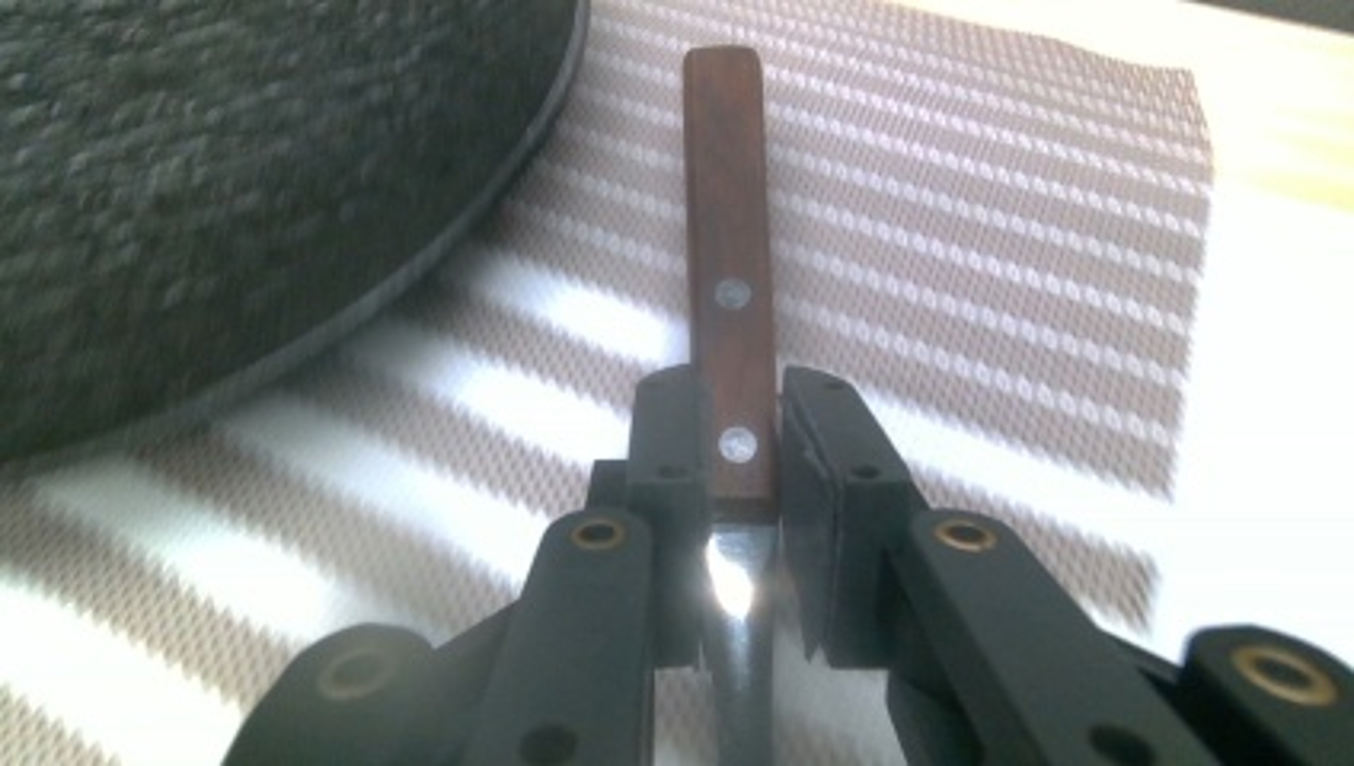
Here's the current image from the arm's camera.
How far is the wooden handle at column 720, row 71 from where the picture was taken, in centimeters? 10.6 cm
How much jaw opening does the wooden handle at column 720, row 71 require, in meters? 0.011 m
